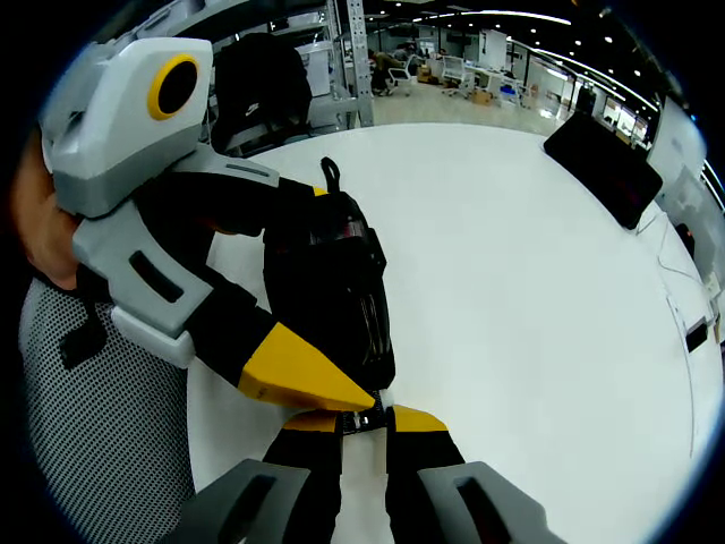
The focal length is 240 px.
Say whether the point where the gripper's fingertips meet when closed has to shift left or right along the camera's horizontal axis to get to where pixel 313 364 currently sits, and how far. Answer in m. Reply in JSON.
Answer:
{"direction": "left", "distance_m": 0.022}

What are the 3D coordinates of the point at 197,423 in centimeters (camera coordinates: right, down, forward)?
(-12.2, 9.9, 12.2)

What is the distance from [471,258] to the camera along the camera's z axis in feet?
0.591

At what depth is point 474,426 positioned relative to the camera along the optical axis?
11.5 cm

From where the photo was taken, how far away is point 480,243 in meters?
0.189

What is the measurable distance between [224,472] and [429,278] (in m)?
0.205

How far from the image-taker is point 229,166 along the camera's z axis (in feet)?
0.396

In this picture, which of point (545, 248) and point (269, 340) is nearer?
point (269, 340)

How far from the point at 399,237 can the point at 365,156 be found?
157 millimetres

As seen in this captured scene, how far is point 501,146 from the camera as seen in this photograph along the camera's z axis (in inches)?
11.75

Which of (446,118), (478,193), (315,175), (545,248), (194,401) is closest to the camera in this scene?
(194,401)

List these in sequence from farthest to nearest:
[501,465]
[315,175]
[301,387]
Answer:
[315,175], [501,465], [301,387]

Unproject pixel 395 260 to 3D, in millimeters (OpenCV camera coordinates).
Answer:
(24, -21, 185)

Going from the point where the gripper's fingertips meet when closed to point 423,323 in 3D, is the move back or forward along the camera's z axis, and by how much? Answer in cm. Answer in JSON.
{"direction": "forward", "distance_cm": 2.9}

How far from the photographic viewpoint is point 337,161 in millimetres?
282

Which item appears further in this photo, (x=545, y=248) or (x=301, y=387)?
(x=545, y=248)

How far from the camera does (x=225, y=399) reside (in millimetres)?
133

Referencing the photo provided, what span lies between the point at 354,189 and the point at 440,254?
0.119 m

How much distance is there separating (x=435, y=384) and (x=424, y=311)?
0.051 metres

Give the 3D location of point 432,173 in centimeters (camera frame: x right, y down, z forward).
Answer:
(7.8, -13.2, 24.9)

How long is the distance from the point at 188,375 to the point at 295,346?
0.467 ft

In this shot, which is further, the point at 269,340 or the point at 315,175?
the point at 315,175

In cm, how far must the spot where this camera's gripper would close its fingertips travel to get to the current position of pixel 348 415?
1.7

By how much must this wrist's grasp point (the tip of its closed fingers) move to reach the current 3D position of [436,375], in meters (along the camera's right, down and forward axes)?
(0.040, -0.008, 0.010)

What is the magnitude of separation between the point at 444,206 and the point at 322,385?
0.658 feet

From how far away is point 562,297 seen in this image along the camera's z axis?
15.3cm

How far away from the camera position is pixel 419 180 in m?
0.242
